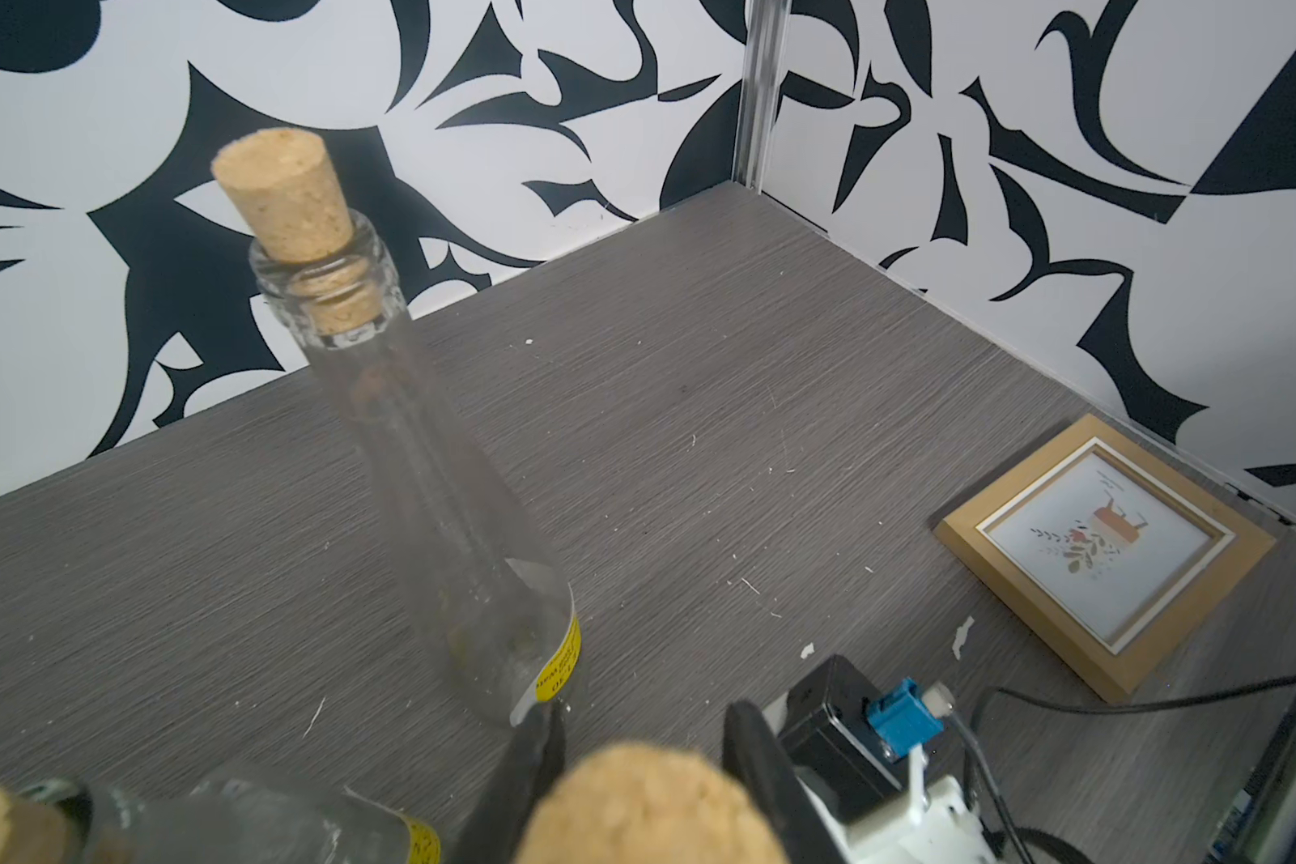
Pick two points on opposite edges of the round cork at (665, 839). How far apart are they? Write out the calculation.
Actual size ≈ 3.0 cm
Edges: (523, 839), (775, 839)
Apparent size = 775 - 523 = 252 px
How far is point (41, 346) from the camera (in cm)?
44.7
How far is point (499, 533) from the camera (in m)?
0.213
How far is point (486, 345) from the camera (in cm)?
57.8
